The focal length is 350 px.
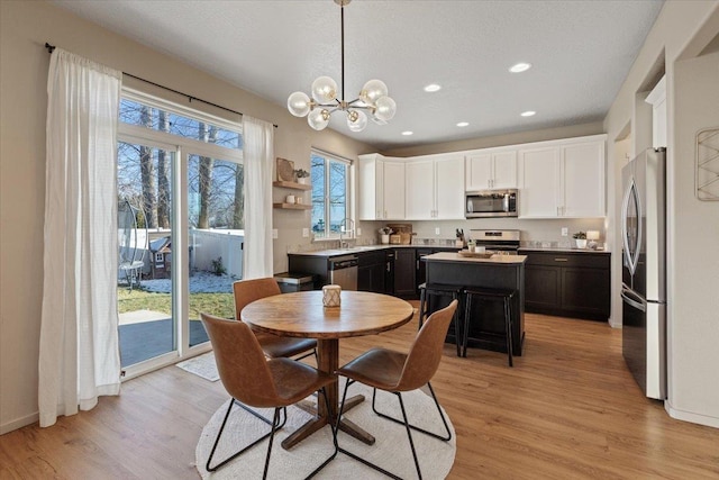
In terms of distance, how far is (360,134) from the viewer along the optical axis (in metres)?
5.72

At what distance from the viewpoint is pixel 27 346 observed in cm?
225

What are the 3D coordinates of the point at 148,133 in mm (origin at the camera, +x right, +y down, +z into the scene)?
(-1816, -920, 2975)

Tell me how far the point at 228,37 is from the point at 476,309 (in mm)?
3368

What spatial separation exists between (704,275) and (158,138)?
164 inches

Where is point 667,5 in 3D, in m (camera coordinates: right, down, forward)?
(2.05, -1.56, 2.30)

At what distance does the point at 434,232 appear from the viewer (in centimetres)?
639

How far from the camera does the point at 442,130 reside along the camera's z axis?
17.9ft

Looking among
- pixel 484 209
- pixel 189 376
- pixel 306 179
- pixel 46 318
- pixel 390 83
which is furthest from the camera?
pixel 484 209

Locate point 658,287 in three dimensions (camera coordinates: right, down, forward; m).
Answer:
(2.04, 0.32, 2.35)

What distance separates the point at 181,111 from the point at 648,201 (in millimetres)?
3865

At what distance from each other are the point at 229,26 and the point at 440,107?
2668 mm

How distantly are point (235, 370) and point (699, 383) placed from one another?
278 cm

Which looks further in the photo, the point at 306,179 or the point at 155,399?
the point at 306,179

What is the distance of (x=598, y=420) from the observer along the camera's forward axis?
87.5 inches

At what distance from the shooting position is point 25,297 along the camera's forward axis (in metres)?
2.23

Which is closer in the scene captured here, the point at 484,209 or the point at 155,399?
the point at 155,399

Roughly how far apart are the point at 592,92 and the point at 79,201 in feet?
16.5

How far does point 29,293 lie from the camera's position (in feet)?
7.39

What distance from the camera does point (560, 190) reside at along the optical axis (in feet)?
16.4

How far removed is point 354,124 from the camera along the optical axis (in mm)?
2516

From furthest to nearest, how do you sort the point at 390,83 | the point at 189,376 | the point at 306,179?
1. the point at 306,179
2. the point at 390,83
3. the point at 189,376
